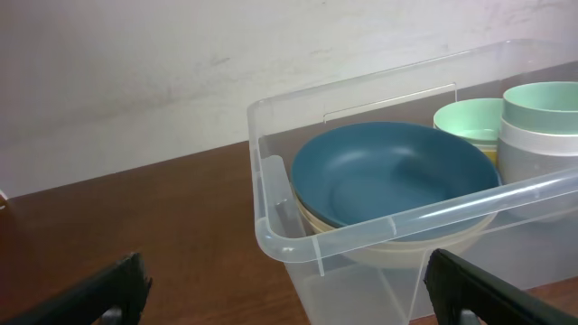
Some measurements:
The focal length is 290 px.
The camera sees the blue plate seen at (388, 171) at a depth of thirty-seven centimetres.
The camera sees the point at (181, 199) at a depth of forty-seven centimetres.
The camera sees the point at (19, 21) at a depth of forty-eight centimetres.
The camera sees the point at (47, 189) at a depth of sixty-one centimetres.
The camera sees the point at (248, 178) at a depth of forty-nine centimetres.
The camera sees the point at (532, 262) at a depth of twenty-two centimetres.
Measured from the camera, the point at (434, 162) is thirty-five centimetres away.
